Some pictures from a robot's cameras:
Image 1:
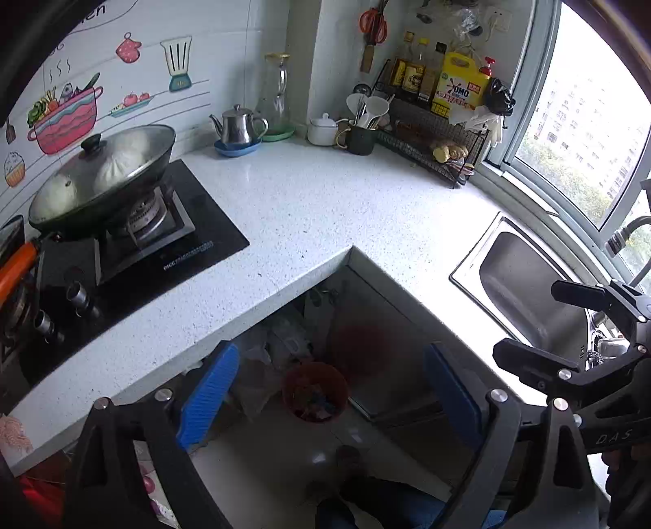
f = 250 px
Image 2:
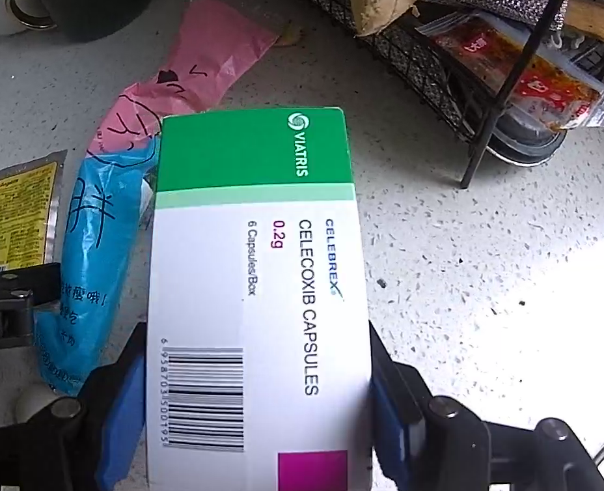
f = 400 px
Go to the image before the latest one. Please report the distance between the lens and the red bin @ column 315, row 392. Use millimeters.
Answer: 882 millimeters.
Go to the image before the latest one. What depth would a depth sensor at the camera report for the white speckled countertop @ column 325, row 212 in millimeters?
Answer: 458 millimeters.
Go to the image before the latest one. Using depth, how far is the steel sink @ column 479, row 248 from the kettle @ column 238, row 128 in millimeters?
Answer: 643 millimeters.
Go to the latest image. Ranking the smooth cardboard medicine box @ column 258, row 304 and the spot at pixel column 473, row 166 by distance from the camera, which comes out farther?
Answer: The spot at pixel column 473, row 166.
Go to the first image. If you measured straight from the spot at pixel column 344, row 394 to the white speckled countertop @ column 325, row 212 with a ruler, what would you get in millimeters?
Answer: 625 millimeters.
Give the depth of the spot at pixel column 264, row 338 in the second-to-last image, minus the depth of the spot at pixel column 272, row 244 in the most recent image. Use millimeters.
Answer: 576 millimeters.
